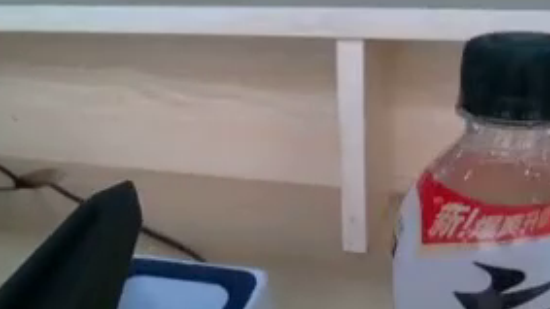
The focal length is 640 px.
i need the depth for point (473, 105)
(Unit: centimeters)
15.4 cm

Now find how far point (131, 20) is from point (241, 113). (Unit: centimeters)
14.0 cm

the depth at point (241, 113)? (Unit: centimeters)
56.6 cm

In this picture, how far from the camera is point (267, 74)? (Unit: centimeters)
54.0 cm

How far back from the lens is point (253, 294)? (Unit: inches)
12.3 in

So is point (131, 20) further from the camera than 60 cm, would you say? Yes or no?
no

